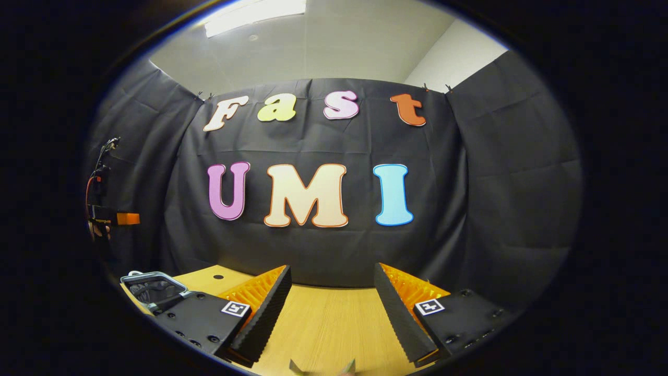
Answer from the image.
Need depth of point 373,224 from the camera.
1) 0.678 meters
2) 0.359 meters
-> 1) 0.678 meters
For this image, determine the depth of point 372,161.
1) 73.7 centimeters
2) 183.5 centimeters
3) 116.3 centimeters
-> 1) 73.7 centimeters
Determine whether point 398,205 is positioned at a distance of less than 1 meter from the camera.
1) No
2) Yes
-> 2) Yes
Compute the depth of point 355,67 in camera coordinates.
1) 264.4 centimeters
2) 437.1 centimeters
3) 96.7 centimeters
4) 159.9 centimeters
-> 4) 159.9 centimeters
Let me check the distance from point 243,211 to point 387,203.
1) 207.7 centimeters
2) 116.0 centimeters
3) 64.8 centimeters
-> 3) 64.8 centimeters
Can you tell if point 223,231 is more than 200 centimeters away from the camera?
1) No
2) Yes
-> 1) No
